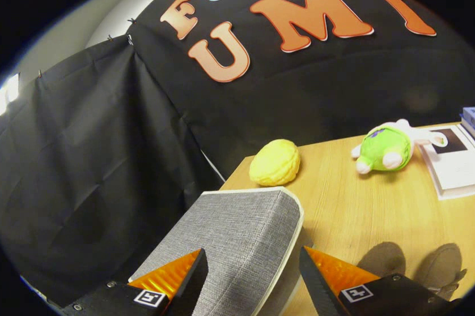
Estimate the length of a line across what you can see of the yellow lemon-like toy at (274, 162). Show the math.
True size ≈ 14.9 cm
Edge pixels: (250, 162), (300, 162)
Size in pixels = 300 - 250 = 50 px
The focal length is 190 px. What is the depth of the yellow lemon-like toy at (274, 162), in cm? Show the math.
Depth = focal length * true size / size in pixels = 190 * 14.9 / 50 = 56.6 cm
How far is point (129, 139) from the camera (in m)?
0.815
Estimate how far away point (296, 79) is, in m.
0.602
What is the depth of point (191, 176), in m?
0.994
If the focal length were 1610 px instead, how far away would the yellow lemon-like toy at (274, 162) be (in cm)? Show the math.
Depth = focal length * true size / size in pixels = 1610 * 14.9 / 50 = 479.8 cm
